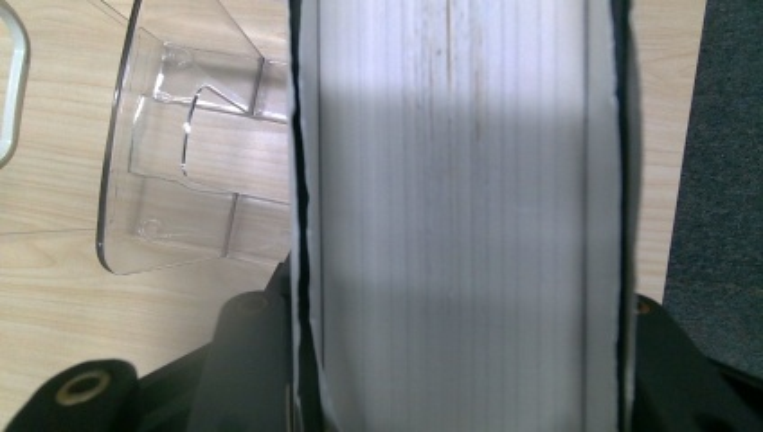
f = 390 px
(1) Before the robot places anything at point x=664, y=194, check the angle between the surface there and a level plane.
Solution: 0°
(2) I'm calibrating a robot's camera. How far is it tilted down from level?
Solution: 87°
